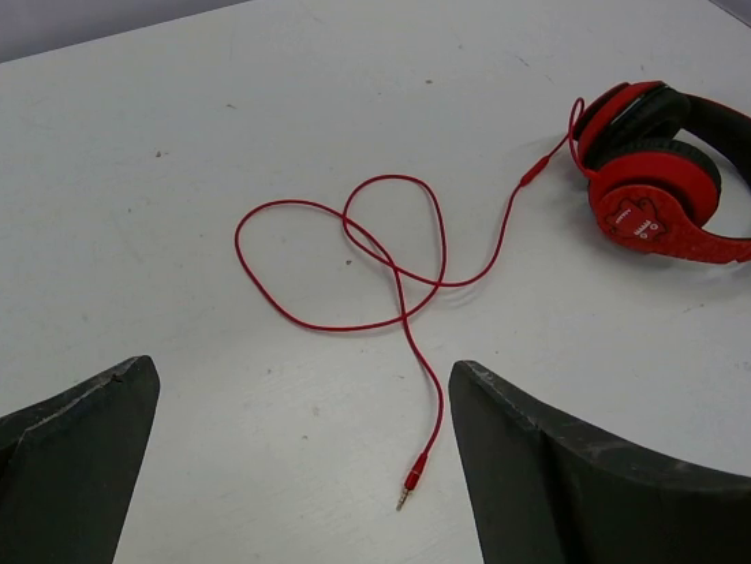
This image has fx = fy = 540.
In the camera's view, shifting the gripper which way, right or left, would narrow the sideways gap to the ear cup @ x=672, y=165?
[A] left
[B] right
[B]
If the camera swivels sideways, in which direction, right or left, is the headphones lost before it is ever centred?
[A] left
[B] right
[A]
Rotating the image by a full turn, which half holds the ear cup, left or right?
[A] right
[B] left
[A]
